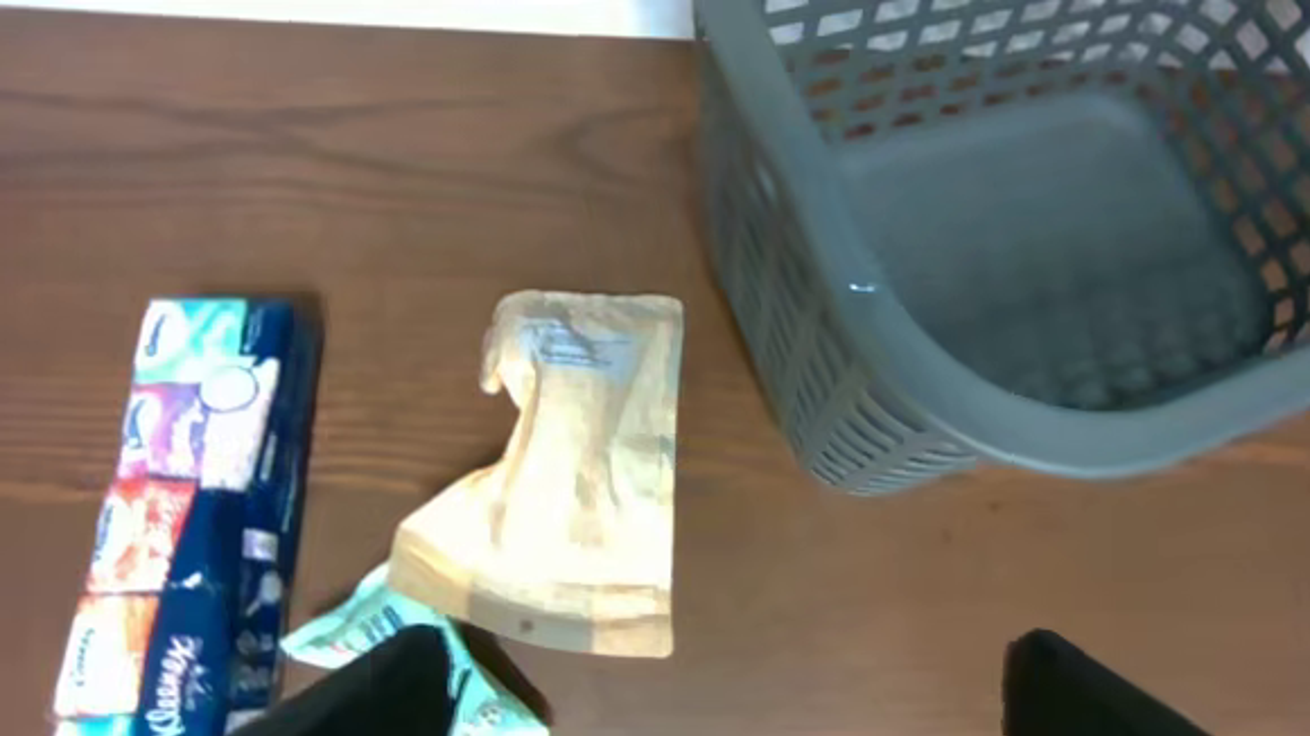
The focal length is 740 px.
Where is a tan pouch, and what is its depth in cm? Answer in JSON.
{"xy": [534, 552], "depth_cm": 40.3}
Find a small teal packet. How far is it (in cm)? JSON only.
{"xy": [500, 730], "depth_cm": 36.8}
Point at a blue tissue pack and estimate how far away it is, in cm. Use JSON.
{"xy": [172, 651], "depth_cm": 34.1}
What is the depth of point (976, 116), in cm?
52.8
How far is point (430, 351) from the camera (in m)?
0.468
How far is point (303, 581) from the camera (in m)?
0.415
